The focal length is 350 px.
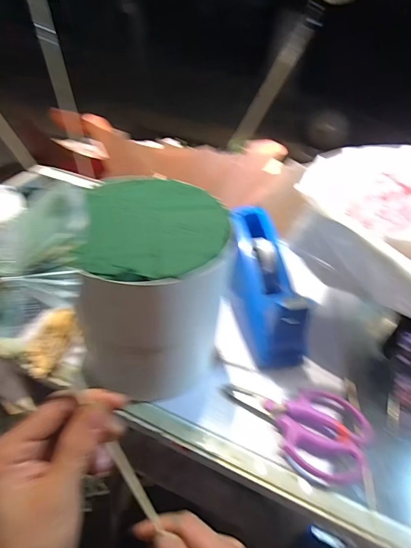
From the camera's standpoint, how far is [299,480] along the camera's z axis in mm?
350

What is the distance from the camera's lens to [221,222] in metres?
0.327

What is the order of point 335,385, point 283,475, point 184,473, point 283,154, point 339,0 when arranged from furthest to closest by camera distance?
point 283,154, point 184,473, point 335,385, point 283,475, point 339,0

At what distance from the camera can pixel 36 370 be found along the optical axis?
401 mm

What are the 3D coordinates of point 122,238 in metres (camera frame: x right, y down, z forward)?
(-0.071, -0.030, 0.300)

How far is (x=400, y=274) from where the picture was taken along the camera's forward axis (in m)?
0.360

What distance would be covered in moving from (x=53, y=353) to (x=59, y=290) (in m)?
0.250

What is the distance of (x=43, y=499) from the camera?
193mm

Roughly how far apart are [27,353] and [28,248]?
27.3 centimetres

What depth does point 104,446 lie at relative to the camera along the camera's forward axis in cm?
22.3

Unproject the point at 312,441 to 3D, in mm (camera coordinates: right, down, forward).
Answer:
(112, 176, 365)

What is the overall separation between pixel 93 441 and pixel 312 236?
0.311m

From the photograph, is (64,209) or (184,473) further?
(184,473)

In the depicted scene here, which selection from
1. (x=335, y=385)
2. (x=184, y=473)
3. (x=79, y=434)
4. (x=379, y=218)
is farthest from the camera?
(x=379, y=218)

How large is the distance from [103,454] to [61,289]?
0.365ft

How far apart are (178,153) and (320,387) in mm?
678

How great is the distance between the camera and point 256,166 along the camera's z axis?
95.3 centimetres

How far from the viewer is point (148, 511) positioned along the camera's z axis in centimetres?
24.4

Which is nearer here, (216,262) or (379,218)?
(216,262)

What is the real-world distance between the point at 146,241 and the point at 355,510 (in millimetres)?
318

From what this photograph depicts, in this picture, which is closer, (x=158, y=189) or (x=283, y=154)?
(x=158, y=189)

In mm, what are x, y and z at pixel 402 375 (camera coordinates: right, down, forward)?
(235, 121, 416)

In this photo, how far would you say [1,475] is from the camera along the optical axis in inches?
7.66
